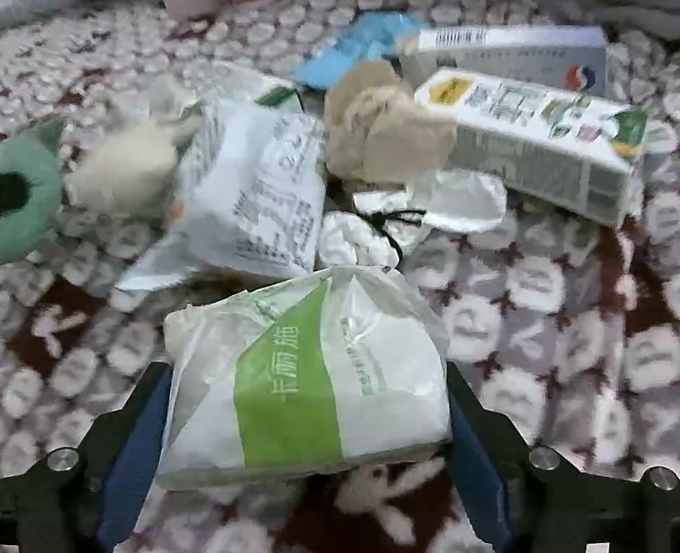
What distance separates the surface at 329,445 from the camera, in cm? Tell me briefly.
Approximately 9.5 centimeters.
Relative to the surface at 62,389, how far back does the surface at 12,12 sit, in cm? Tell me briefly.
Just about 48.3 centimeters.
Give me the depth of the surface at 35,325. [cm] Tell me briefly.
Close to 21.0 centimeters.
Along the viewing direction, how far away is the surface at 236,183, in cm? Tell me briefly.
Close to 17.6 centimeters.
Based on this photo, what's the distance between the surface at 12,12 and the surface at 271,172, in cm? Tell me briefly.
Straight line: 101.6 centimeters.
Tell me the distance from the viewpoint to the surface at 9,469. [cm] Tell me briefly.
Around 15.5 centimeters.
